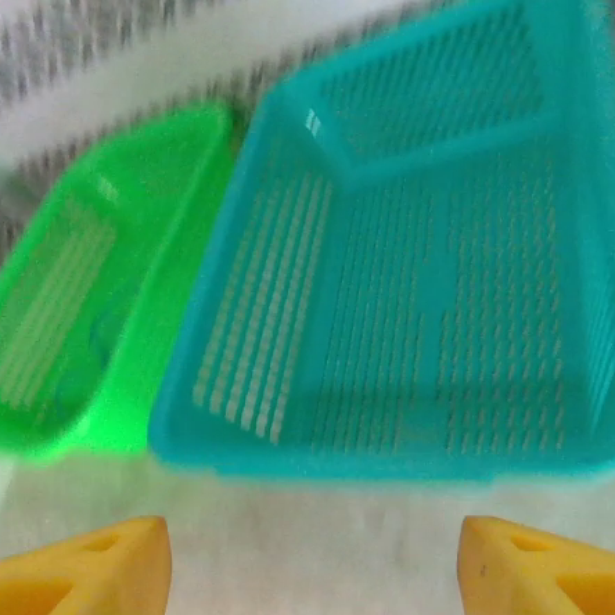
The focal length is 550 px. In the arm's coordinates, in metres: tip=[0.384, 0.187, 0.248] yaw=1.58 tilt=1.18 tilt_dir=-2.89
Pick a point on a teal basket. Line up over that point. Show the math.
Teal basket: pixel (420, 305)
Spot straight below the gripper: below the picture
Offset right in the picture ≈ -0.034 m
Offset up in the picture ≈ 0.234 m
Picture right, in the arm's axes = (cos(yaw), sin(yaw)) = (cos(1.58), sin(1.58)) = (-0.009, 1.000)
Picture up, in the arm's axes = (-sin(yaw), cos(yaw)) = (-1.000, -0.009)
Move = offset right × picture right + offset up × picture up = -0.034 × (-0.009, 1.000) + 0.234 × (-1.000, -0.009) = (-0.234, -0.036) m
Target = tip + move = (0.384, 0.187) + (-0.234, -0.036) = (0.150, 0.151) m
Length of the move = √((-0.234)² + (-0.036)²) = 0.237 m
Lined up before moving (within 0.02 m)? 0.237 ≥ 0.02, so no
